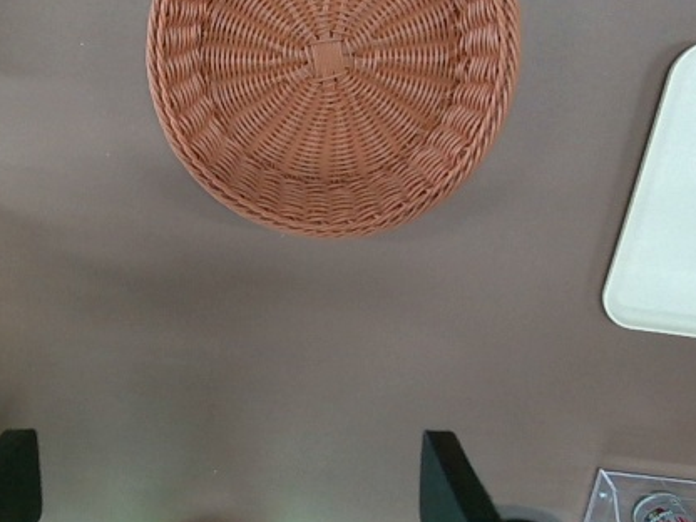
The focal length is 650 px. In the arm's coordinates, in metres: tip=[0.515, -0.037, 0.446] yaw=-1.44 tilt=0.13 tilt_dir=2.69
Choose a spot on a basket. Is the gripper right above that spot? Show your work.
Basket: pixel (333, 19)
Going straight down, the gripper lands at: (302, 158)
Error right in the picture ≈ 0.028 m
Error up in the picture ≈ 0.117 m
Picture right, in the arm's axes = (cos(yaw), sin(yaw)) = (cos(-1.44), sin(-1.44)) = (0.130, -0.991)
Picture up, in the arm's axes = (-sin(yaw), cos(yaw)) = (0.991, 0.130)
Move = error right * picture right + error up * picture up = 0.028 * (0.130, -0.991) + 0.117 * (0.991, 0.130) = (0.120, -0.013) m
Target = tip + move = (0.515, -0.037) + (0.120, -0.013) = (0.635, -0.050) m
Length of the move = sqrt(0.120^2 + (-0.013)^2) = 0.121 m
Lined up (within 0.02 m)? 0.121 >= 0.02, so no
